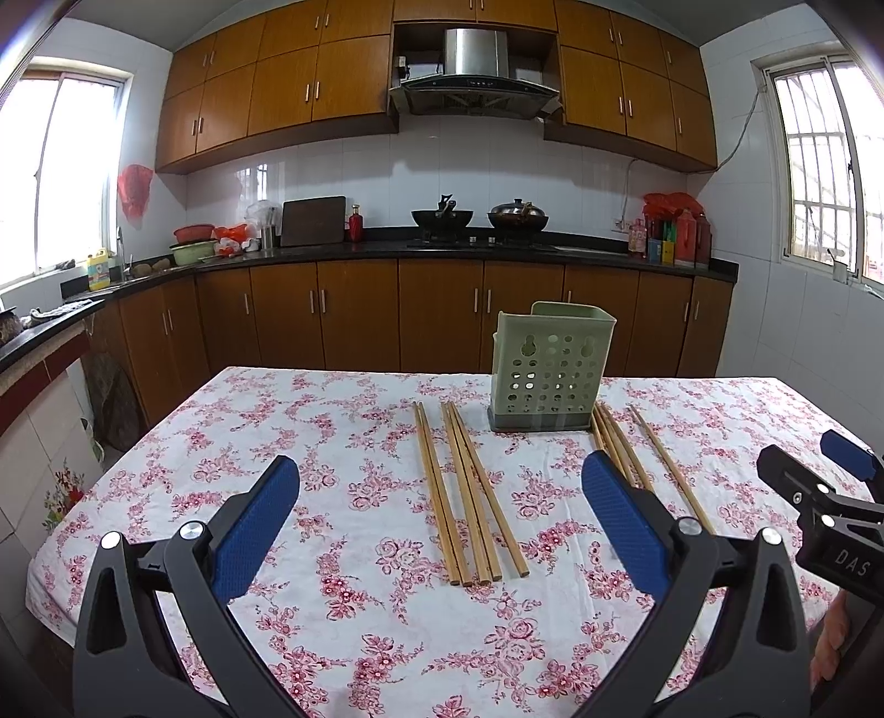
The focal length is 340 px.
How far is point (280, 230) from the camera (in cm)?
185.6
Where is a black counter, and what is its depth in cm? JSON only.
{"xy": [442, 254], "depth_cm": 142.9}
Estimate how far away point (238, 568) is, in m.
0.064
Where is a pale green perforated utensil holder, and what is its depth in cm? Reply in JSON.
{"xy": [550, 368], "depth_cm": 35.9}
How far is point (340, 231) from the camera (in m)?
1.855
